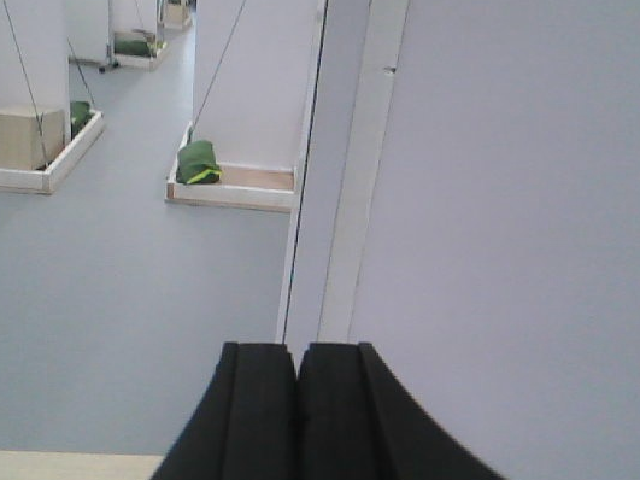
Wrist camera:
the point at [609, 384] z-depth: 628 mm
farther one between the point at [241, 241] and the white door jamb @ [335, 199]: the point at [241, 241]
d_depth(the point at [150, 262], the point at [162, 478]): 2207 mm
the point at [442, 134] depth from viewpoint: 496 mm
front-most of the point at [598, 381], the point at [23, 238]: the point at [598, 381]
